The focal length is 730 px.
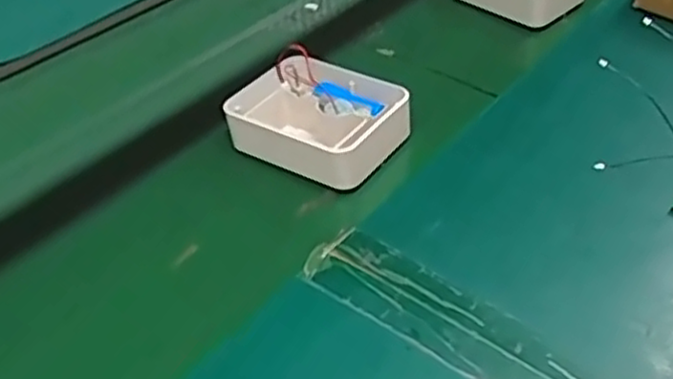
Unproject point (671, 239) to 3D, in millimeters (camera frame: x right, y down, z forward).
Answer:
(239, 37, 495)

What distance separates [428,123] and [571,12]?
0.243 meters

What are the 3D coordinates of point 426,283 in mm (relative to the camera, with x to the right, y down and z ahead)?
(60, 62, 482)

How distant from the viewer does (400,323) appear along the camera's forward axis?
461mm

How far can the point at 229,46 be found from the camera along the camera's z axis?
763 millimetres

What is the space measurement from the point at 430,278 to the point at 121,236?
222 mm

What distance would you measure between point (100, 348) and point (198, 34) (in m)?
0.379

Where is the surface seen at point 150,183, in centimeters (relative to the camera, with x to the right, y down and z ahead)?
(-13.6, -0.5, 57.3)

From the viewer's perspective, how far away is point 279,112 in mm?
625

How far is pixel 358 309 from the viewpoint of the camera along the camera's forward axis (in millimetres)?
471

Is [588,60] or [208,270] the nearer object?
[208,270]

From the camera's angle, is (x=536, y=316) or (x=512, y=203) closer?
(x=536, y=316)

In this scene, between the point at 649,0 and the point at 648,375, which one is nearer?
the point at 648,375

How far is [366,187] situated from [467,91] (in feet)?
0.500

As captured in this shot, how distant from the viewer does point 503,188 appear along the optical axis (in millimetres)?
540

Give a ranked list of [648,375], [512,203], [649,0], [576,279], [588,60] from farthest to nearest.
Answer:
[649,0] → [588,60] → [512,203] → [576,279] → [648,375]

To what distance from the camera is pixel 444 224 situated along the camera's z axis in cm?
51.6

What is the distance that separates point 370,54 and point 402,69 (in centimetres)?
4.6

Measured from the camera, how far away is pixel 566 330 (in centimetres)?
44.2

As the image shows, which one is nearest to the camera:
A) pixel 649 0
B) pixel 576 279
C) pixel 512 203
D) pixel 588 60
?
pixel 576 279

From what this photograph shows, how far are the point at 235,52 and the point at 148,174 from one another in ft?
0.724

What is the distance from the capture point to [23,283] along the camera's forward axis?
51.8cm

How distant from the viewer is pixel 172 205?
56.3 cm
